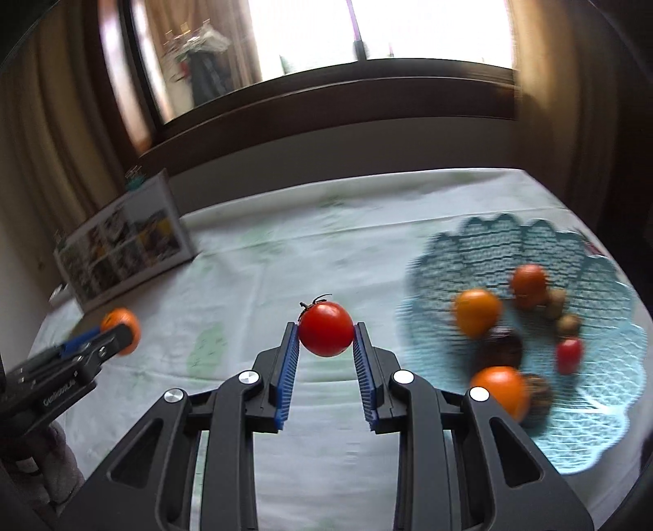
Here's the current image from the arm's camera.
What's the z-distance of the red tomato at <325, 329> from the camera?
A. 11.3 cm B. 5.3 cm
A
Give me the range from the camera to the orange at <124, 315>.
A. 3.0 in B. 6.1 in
B
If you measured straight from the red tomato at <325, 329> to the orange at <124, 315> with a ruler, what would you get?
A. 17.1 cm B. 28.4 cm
A
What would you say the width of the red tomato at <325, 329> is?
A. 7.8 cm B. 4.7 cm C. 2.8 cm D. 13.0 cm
C
